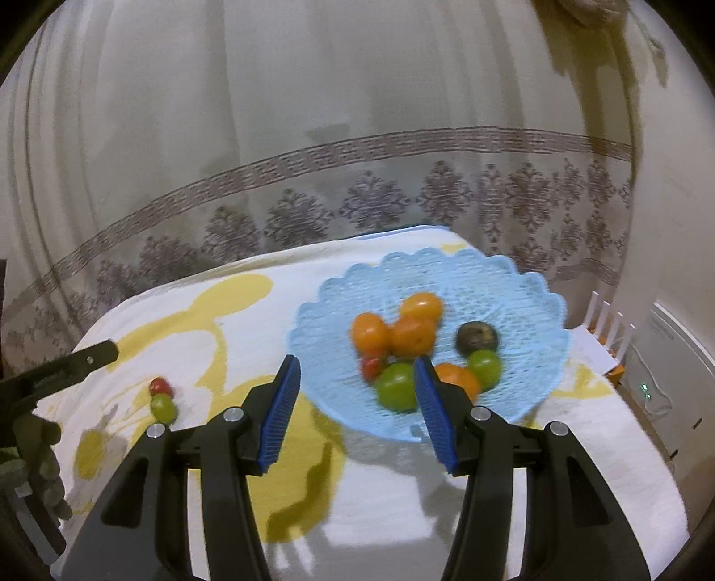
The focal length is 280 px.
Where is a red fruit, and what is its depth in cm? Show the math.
Location: (373, 364)
Edges: (373, 353), (373, 381)
Size in the image = 381 - 353 = 28 px
Real size ≈ 2.2 cm
Depth = focal length · real size / size in the image = 280 · 2.2 / 28 = 22.0 cm
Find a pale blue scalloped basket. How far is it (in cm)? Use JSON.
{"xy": [477, 287], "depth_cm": 25.8}
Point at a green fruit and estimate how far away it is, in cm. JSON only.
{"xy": [393, 384], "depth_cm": 17.8}
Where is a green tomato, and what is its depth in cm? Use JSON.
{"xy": [165, 412], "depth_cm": 20.0}
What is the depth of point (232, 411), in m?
0.075
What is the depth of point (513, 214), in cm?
50.0
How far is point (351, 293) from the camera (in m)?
0.273
